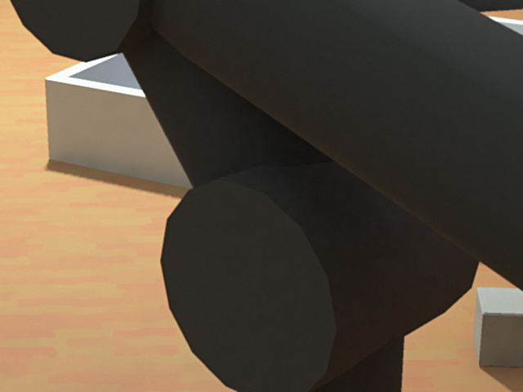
Q1. Who is nearer to the camera, the point at (245, 362) or the point at (388, 56)?
A1. point at (388, 56)

Q2. Which one's further back, the point at (510, 7) or the point at (414, 367)?
A2. point at (510, 7)

Q3. how much further is the point at (139, 99) than the point at (411, 317) from the cam
Report lengths in millimetres. Number only.
A3. 504

Q4. Give me the depth of the point at (164, 270). Report lengths in millimetres. Number only.
A4. 659

